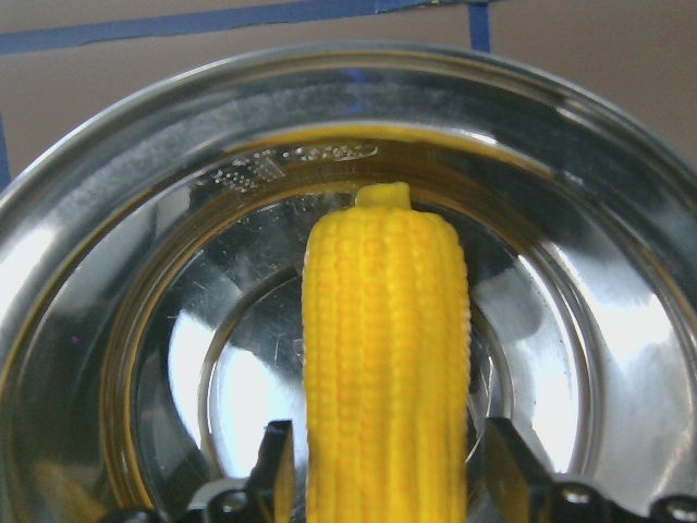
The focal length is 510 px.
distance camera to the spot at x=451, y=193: 17.3 centimeters
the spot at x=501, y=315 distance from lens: 21.1 centimeters
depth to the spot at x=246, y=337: 22.3 centimeters
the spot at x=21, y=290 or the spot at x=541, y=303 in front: The spot at x=21, y=290
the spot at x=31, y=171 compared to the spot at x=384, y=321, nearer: The spot at x=31, y=171
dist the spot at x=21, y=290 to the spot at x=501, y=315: 16.9 centimeters
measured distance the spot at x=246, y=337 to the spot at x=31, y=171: 12.3 centimeters
